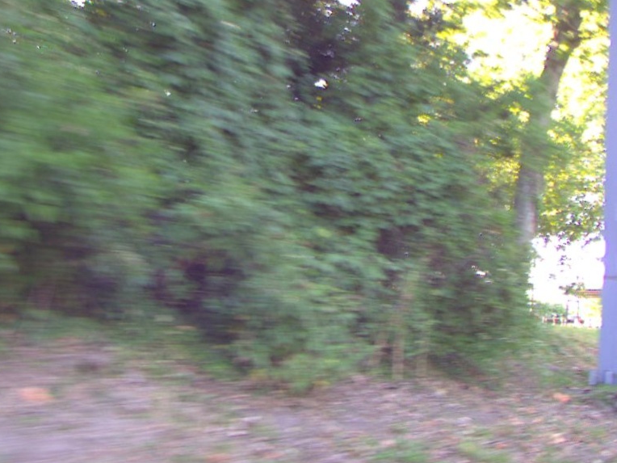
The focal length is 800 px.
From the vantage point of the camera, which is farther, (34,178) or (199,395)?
(199,395)

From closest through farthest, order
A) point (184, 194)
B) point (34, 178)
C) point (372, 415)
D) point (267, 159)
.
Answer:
point (34, 178)
point (372, 415)
point (184, 194)
point (267, 159)

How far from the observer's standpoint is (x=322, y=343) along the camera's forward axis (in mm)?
7659

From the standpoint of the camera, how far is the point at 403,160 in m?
10.0

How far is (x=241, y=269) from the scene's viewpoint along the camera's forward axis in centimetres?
770

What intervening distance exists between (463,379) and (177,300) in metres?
3.88

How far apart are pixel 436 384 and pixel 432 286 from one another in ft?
3.55

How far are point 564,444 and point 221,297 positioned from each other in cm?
377

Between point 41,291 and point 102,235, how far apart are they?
3.01 feet

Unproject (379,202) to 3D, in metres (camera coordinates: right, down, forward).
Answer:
(0.79, -0.31, 9.70)

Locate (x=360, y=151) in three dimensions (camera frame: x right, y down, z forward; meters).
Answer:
(0.57, -0.89, 9.82)

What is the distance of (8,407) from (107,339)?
1664 mm

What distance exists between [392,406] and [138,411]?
3.31 metres

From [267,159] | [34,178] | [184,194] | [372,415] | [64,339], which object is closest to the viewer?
[34,178]

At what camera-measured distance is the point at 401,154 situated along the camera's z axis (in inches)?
399

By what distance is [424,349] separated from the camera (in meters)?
10.1

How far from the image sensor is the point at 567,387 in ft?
37.3

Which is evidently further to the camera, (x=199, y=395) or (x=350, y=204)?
(x=350, y=204)

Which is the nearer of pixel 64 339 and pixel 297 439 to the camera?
pixel 64 339

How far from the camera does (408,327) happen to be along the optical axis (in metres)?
10.3

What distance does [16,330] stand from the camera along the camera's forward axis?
19.6ft

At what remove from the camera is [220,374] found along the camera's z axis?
7312 mm

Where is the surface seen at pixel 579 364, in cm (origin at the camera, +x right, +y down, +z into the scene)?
(404, 198, 1311)
